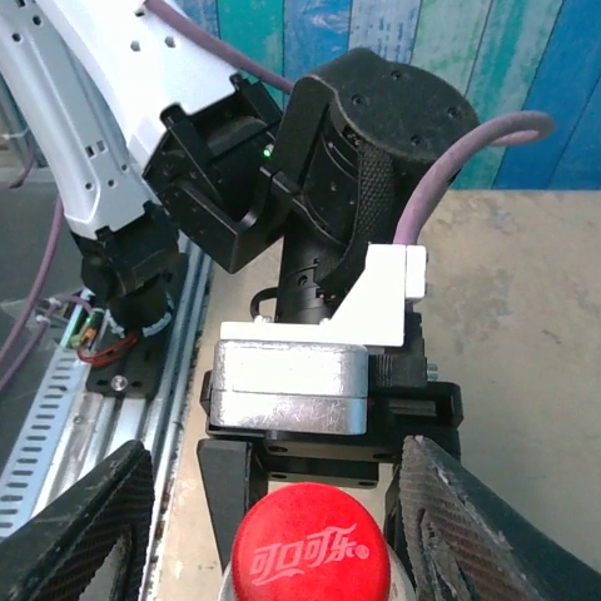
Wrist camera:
Do you know how far the fingertips are from the red cap at (308, 544)?

0.6 inches.

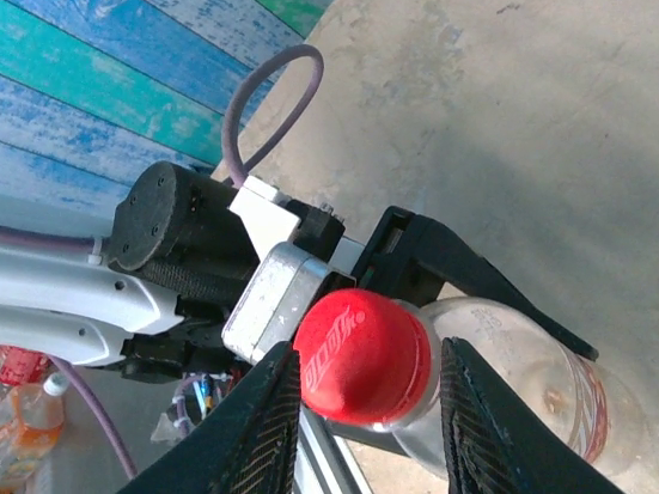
Do you know how far the fingertips are from the red cap at (361, 345)?

0.4 inches.

